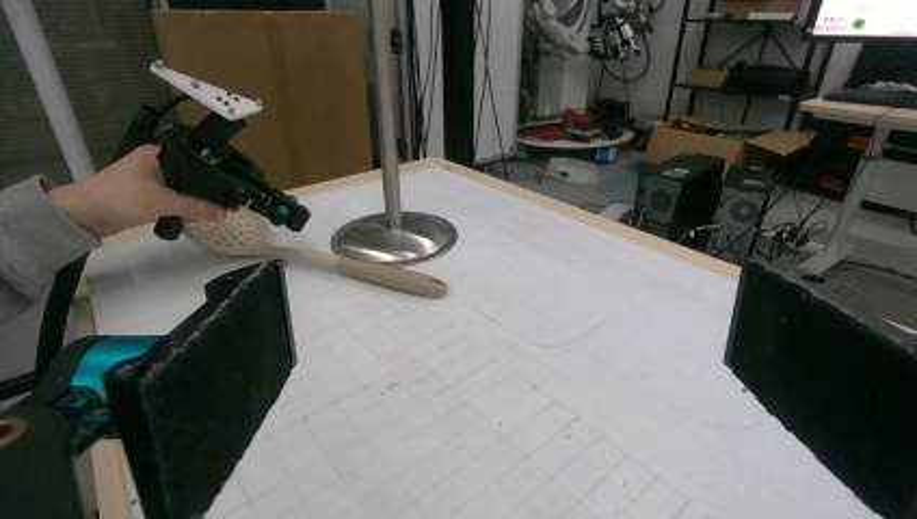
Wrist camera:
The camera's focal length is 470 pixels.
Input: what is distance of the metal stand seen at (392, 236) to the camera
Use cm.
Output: 54.1
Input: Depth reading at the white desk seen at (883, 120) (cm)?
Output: 119.0
